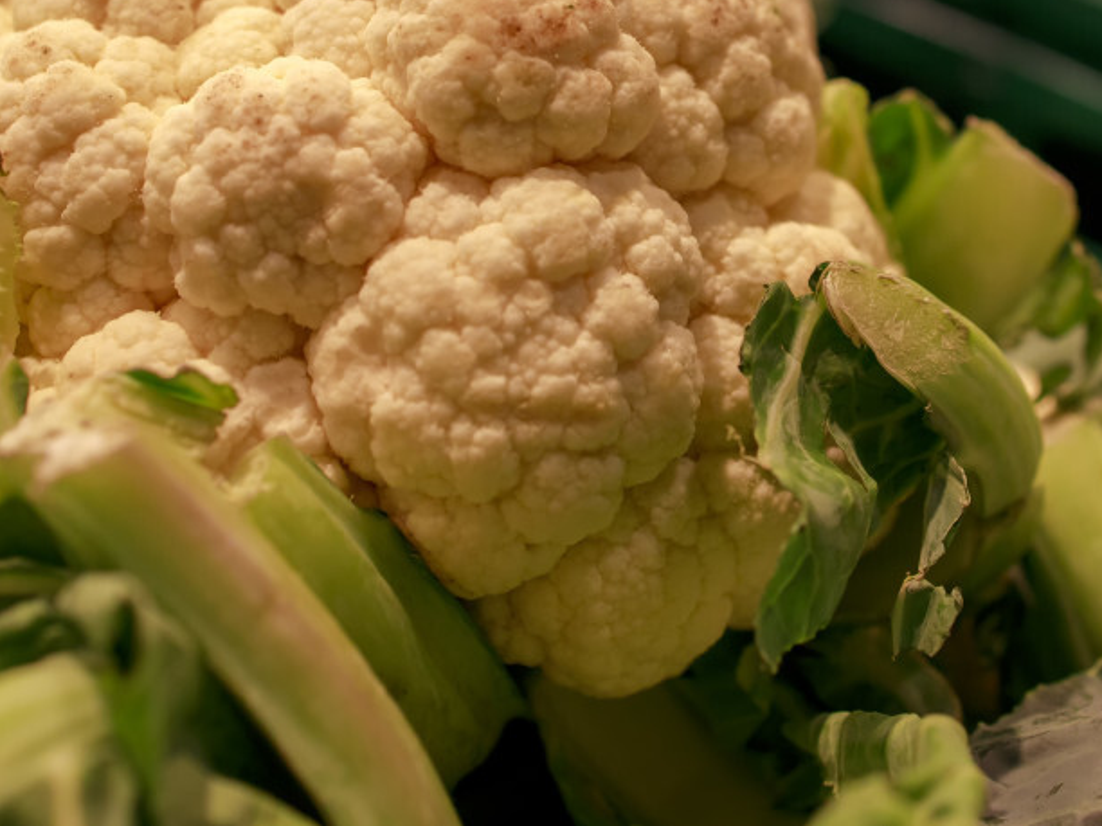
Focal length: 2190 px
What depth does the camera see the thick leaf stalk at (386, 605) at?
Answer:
~33.7 cm
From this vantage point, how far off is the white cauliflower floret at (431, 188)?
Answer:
~35.5 cm
